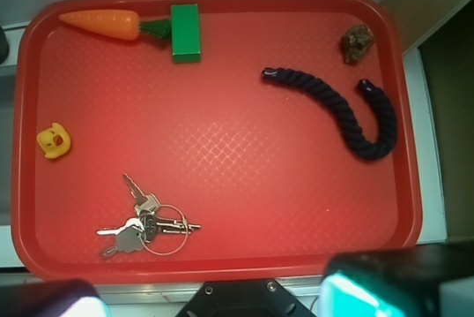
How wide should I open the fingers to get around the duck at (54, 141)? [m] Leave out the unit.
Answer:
0.031
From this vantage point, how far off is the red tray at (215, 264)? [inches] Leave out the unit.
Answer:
10.9
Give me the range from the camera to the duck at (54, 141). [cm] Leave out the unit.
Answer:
28.0
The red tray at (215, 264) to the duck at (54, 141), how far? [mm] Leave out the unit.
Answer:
199
